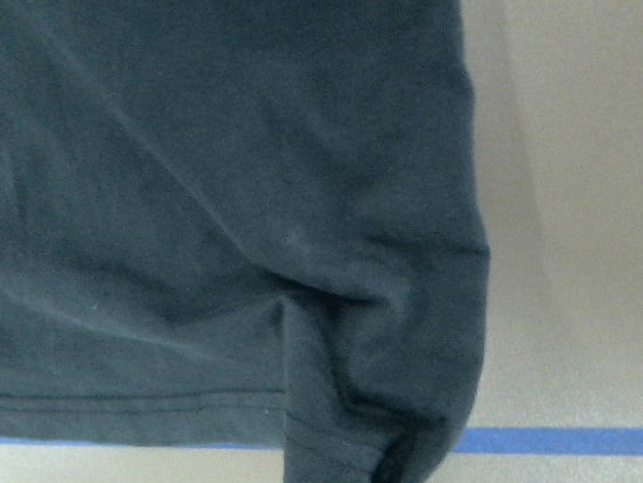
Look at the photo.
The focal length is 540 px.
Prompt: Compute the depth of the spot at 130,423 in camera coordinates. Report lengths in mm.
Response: ~208 mm

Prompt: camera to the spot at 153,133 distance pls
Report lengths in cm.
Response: ~16.5 cm

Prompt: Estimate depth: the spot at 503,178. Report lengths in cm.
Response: ~15.2 cm

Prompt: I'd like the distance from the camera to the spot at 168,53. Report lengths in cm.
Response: ~15.8 cm

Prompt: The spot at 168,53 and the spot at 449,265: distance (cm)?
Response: ~10.0 cm

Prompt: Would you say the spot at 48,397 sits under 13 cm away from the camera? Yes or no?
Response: No

